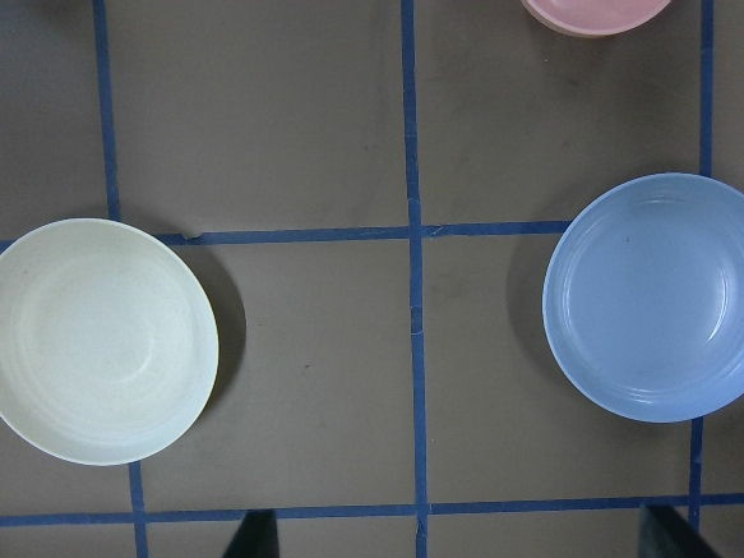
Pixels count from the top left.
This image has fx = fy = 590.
If the white plate near x=109, y=337 had to be moved to sit on the centre marker, should it go right or left?
Answer: Right
If the hand sits mid-frame, which side of it, left or right, has more room to spare because of the blue plate near x=668, y=294?
Answer: Left
